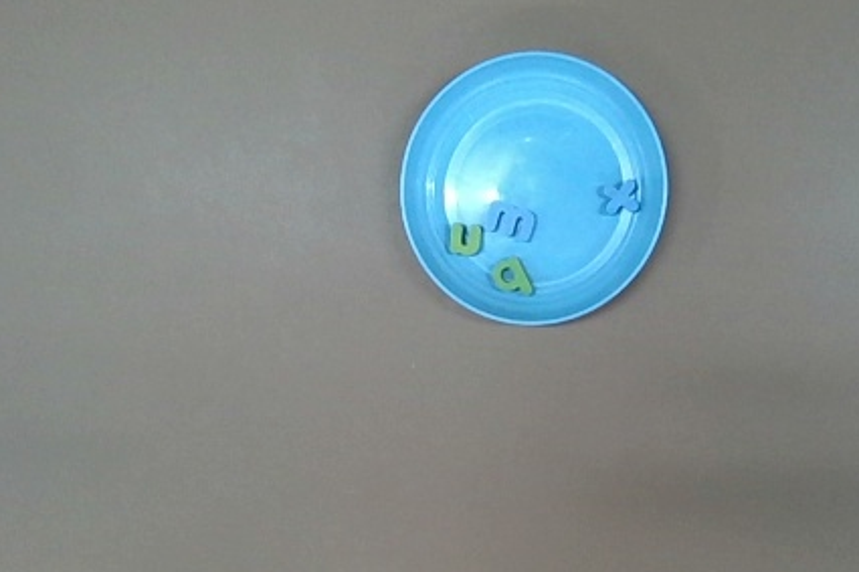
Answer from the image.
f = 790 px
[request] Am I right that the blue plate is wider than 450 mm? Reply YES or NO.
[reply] NO
